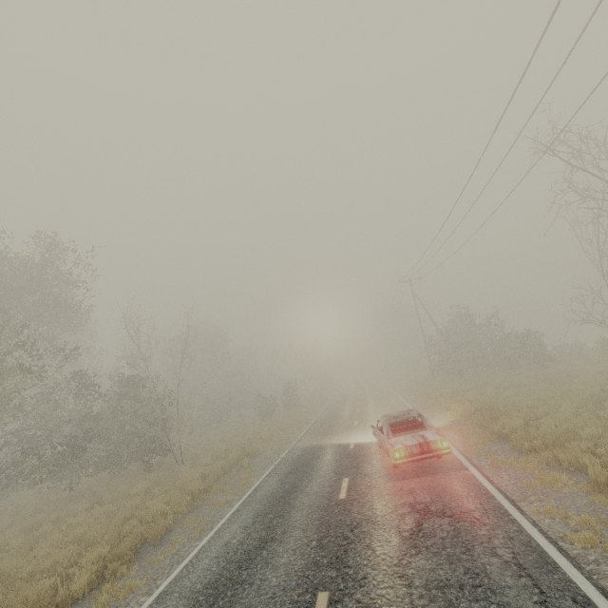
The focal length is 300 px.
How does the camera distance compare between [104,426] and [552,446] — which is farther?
[104,426]

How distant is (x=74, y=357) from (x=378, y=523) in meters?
15.8

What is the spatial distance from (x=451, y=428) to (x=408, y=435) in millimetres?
4913

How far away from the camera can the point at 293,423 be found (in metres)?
24.9

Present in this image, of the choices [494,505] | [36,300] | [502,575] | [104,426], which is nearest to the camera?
[502,575]

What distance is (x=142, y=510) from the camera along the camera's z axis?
12.0 meters

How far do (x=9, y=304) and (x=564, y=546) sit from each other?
76.4ft

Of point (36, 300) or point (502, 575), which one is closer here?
point (502, 575)

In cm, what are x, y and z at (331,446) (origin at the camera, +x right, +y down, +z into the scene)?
(128, 670, 1434)

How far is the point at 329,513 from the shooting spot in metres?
7.54

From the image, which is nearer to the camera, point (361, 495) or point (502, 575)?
point (502, 575)

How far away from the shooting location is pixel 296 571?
18.3ft

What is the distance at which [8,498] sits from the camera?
20203 mm

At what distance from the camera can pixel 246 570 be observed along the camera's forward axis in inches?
236

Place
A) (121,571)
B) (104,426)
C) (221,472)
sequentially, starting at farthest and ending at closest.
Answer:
(104,426), (221,472), (121,571)

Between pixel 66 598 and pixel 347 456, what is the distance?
28.7 ft

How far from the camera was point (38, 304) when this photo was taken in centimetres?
1758

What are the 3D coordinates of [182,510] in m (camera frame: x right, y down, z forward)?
(-4.25, 7.25, 10.66)

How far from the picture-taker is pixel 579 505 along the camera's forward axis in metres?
6.07

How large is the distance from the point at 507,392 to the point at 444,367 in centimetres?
1454

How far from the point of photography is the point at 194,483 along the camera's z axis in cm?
1203

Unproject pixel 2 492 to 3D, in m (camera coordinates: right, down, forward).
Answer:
(-19.70, 12.32, 19.86)
